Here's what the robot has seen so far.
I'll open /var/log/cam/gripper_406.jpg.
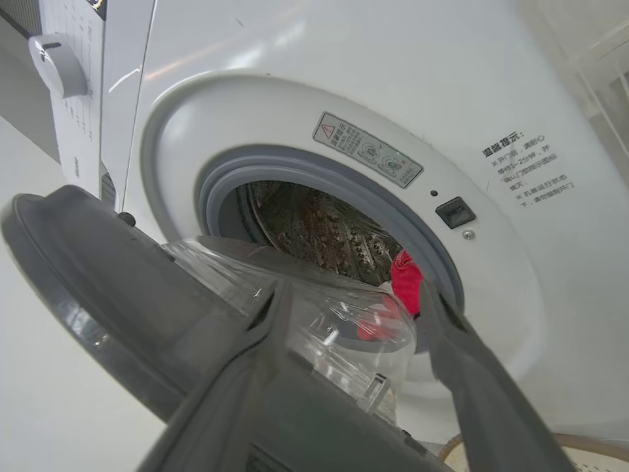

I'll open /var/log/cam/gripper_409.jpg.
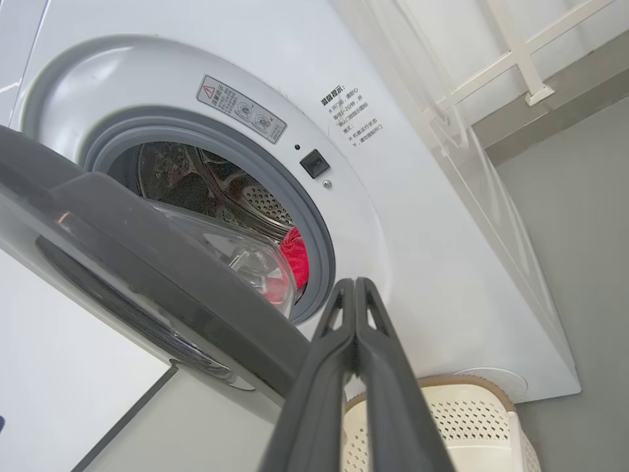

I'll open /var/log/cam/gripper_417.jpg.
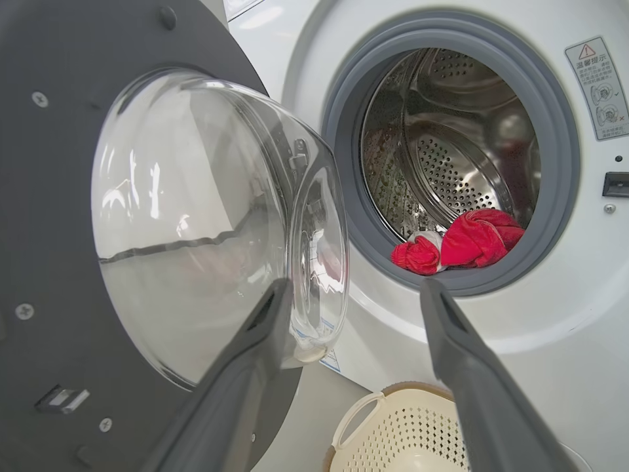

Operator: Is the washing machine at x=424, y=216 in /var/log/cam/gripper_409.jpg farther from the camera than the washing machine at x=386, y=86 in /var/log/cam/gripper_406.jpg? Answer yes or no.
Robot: yes
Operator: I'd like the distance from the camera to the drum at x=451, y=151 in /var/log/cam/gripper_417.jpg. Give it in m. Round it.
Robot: 0.71m
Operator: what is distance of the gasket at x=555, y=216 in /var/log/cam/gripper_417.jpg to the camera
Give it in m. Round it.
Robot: 0.29m
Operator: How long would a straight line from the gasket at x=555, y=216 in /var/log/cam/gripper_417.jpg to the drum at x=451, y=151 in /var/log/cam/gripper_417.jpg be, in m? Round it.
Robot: 0.46m
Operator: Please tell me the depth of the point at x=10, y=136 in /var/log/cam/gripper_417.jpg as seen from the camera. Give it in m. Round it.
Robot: 0.16m
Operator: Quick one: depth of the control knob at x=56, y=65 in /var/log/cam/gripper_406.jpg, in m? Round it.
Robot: 0.30m
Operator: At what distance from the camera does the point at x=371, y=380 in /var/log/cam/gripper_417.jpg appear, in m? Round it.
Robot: 0.62m
